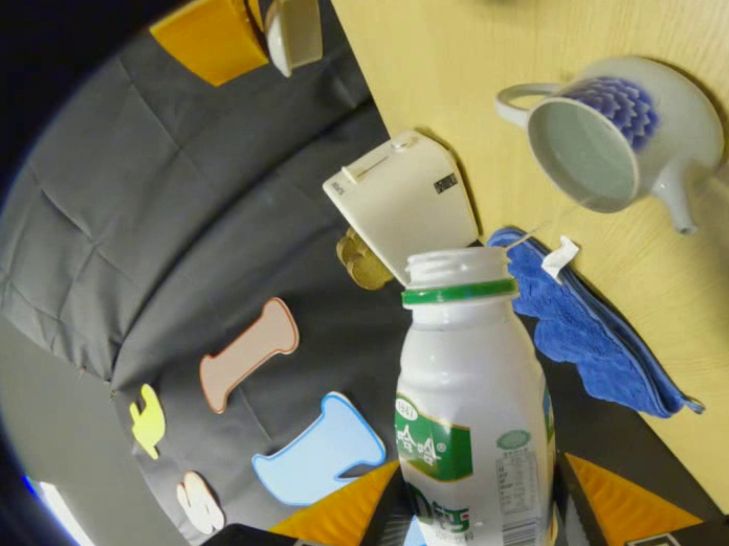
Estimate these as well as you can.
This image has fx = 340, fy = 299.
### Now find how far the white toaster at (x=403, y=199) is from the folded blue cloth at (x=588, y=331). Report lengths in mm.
approx 291 mm

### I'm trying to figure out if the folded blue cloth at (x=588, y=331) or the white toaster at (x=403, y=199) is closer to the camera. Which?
The folded blue cloth, I think.

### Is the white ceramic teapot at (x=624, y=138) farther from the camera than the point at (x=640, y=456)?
No.

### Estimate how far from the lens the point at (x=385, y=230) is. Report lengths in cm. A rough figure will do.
Approximately 45 cm.

